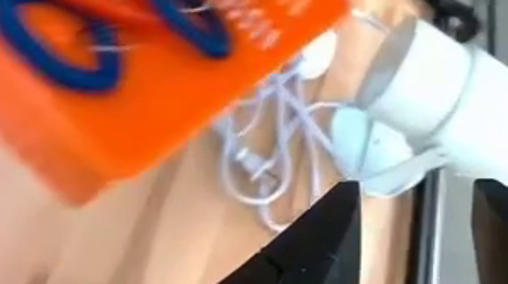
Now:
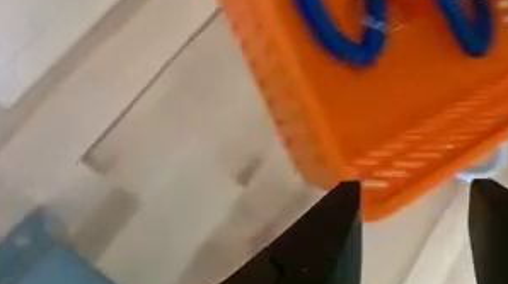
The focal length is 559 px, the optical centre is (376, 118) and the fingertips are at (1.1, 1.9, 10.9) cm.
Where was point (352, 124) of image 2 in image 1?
[114, 140]
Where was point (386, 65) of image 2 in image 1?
[131, 85]
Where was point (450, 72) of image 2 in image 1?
[200, 79]
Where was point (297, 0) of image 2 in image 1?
[18, 48]
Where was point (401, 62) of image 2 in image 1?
[146, 79]
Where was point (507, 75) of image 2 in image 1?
[255, 70]
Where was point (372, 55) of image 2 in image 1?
[115, 79]
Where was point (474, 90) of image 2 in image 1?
[229, 89]
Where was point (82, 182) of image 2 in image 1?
out of view
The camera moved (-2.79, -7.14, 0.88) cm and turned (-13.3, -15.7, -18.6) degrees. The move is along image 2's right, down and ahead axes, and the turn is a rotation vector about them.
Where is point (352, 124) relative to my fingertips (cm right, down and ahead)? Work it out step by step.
Same point in image 1: (114, 140)
Lens distortion: small
Without the rotation = (114, 140) rotated by (13.3, 15.7, 18.6) degrees = (303, -43)
Parallax in y = -43 − 124 = -167 px
Pixels from centre = -43 − 118 = -161 px
Depth = (focal length × move down − pixels from centre × move ahead) / parallax = (559 × (-7.14) − (-161) × 0.88) / (-167) = (-3991.26 − (-141.68)) / (-167) = -3849.58 / (-167) = 23.1 cm
Right of the camera = (x − centre x) × depth / focal length = (352 − 376) × 23.1 / 559 = -1.0 cm
Down from the camera = (y − centre y) × depth / focal length = (124 − 118) × 23.1 / 559 = 0.2 cm
From the fingertips = (right, down, depth) − fingertips = (-1.0, 0.2, 23.1) − (1.1, 1.9, 10.9) = (-2.1, -1.7, 12.2) cm
Between the fingers? no
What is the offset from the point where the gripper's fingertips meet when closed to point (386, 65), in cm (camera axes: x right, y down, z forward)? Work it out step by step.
Same point in image 1: (131, 85)
Lens distortion: small
Without the rotation = (131, 85) rotated by (13.3, 15.7, 18.6) degrees = (331, -93)
Parallax in y = -93 − 65 = -158 px
Pixels from centre = -93 − 118 = -211 px
Depth = (focal length × move down − pixels from centre × move ahead) / parallax = (559 × (-7.14) − (-211) × 0.88) / (-158) = (-3991.26 − (-185.68)) / (-158) = -3805.58 / (-158) = 24.1 cm
Right of the camera = (x − centre x) × depth / focal length = (386 − 376) × 24.1 / 559 = 0.4 cm
Down from the camera = (y − centre y) × depth / focal length = (65 − 118) × 24.1 / 559 = -2.3 cm
From the fingertips = (right, down, depth) − fingertips = (0.4, -2.3, 24.1) − (1.1, 1.9, 10.9) = (-0.7, -4.2, 13.2) cm
Between the fingers? no
